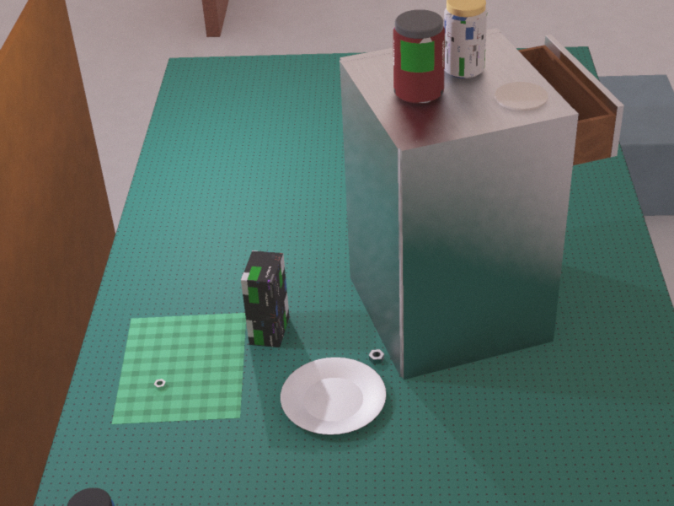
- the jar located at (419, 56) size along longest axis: 0.5 ft
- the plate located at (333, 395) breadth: 0.6 ft
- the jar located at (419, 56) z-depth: 5.9 ft
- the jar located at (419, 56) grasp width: 0.3 ft
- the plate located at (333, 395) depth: 6.7 ft
